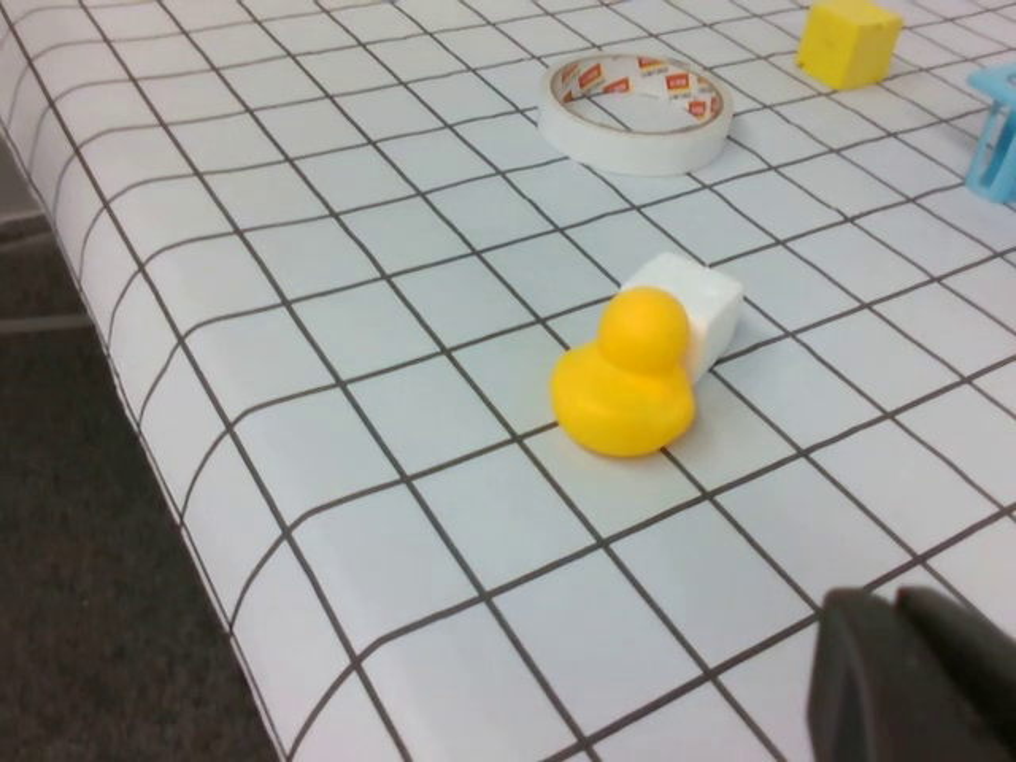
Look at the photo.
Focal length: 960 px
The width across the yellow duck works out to 41 millimetres.
